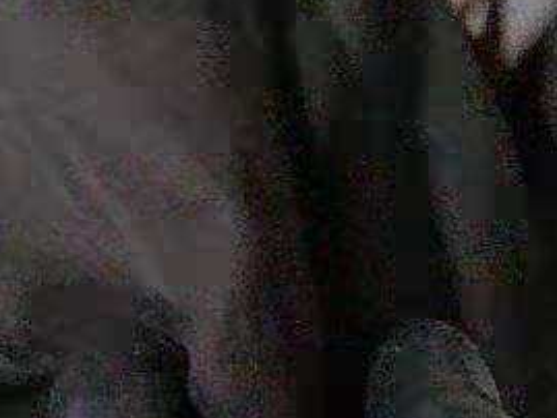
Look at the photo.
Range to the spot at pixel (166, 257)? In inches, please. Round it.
It's roughly 3 in from the lens.
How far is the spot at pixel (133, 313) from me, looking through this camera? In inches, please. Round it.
About 3 in from the camera.
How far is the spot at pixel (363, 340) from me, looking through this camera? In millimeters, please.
Around 94 mm.
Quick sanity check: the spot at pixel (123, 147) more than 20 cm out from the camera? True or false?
False.
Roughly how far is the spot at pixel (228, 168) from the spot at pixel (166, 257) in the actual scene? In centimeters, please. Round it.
They're about 1 cm apart.
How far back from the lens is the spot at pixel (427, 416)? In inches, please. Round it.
The depth is 3 in.
